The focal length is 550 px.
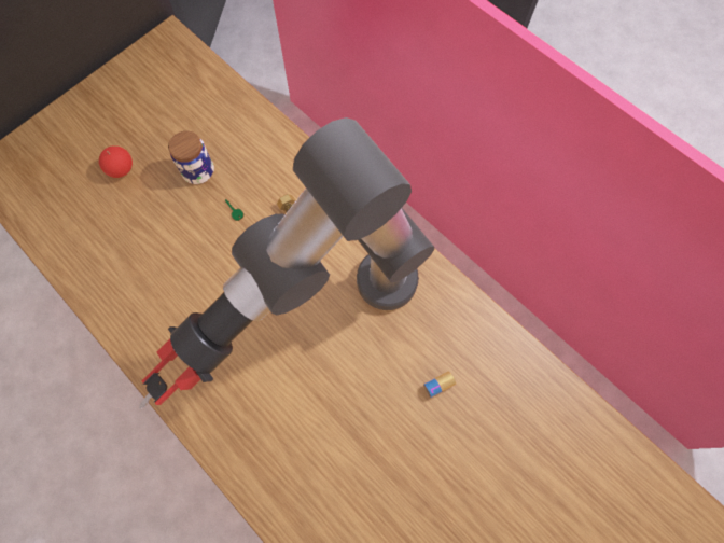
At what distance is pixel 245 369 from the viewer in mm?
983

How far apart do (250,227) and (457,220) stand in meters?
1.023

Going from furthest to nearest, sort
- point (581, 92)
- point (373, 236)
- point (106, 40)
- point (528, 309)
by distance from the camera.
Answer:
point (528, 309) > point (106, 40) > point (581, 92) > point (373, 236)

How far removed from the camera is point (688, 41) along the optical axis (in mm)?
1989

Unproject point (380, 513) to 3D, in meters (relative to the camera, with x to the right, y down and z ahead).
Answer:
(0.031, 0.397, 0.908)

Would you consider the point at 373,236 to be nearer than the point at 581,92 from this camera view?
Yes

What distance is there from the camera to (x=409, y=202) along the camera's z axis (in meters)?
1.747

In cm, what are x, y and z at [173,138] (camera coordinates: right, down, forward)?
(-35.6, -25.2, 102.6)

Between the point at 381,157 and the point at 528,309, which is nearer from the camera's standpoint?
the point at 381,157

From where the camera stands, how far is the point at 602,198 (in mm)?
1072

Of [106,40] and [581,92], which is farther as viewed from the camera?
[106,40]

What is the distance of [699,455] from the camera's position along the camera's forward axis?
5.021 feet

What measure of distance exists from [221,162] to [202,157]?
3.42 inches

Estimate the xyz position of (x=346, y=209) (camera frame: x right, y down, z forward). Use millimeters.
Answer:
(-15, -60, 533)

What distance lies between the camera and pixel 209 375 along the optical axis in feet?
2.303

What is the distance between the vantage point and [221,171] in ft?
3.659

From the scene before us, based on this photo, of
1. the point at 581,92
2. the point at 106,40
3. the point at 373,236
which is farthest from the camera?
the point at 106,40

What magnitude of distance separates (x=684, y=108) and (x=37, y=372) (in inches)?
87.47

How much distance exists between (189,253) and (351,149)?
0.616 meters

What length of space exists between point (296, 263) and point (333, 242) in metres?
0.052

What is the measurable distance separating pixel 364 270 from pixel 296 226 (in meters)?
0.420

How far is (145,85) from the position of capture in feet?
3.884

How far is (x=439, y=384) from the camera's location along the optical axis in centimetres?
95.4
